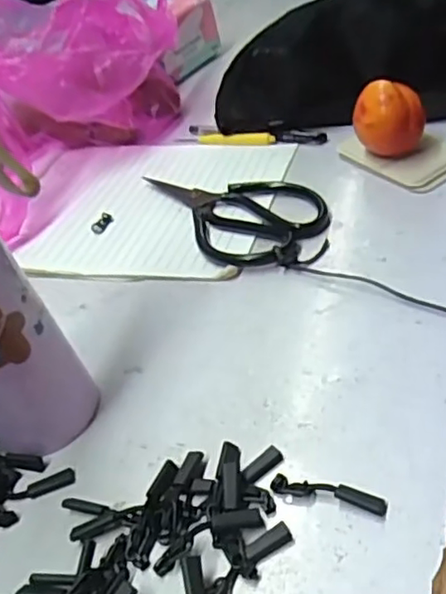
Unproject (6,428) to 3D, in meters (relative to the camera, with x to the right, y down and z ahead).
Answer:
(-0.118, 0.074, 0.366)

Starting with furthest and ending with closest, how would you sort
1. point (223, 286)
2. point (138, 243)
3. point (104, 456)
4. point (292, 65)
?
point (292, 65), point (138, 243), point (223, 286), point (104, 456)

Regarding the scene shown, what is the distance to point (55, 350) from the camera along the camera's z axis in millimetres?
362

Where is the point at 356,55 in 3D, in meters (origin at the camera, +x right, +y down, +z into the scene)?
(0.125, -0.222, 0.557)

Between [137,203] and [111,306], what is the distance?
12.7 cm

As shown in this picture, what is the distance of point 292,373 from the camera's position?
0.368m

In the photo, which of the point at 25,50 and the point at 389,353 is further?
the point at 25,50

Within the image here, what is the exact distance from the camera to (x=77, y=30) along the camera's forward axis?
57.9 cm

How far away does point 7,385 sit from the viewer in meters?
0.360

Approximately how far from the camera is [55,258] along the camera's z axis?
0.512 meters

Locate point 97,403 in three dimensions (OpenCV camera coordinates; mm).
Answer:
(-73, 64, 383)

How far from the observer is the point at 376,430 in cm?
31.9

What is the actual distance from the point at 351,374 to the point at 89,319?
19.6 centimetres

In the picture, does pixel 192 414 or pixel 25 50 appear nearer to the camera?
pixel 192 414

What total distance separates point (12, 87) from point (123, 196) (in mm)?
119

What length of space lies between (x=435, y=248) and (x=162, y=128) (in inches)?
13.15

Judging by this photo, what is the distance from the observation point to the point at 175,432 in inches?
13.97

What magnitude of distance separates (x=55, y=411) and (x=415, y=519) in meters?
0.211

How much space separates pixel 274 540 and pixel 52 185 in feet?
1.371

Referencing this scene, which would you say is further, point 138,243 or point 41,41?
point 41,41

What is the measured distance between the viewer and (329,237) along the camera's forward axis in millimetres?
448

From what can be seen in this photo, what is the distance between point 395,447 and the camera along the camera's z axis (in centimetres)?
30.8

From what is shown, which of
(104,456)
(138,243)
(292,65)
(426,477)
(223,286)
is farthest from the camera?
(292,65)
